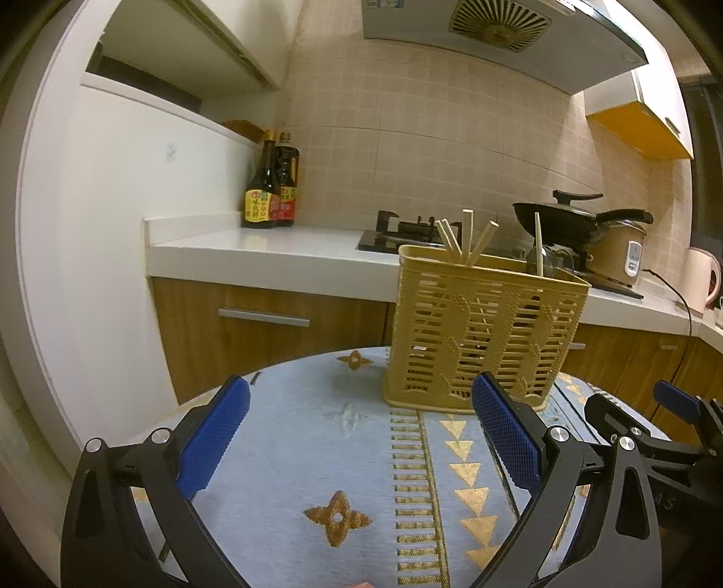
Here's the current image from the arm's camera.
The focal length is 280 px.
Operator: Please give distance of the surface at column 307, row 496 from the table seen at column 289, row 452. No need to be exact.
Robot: 45 millimeters
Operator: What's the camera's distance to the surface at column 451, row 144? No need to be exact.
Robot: 805 millimeters
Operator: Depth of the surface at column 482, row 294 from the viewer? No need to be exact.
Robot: 207 millimeters
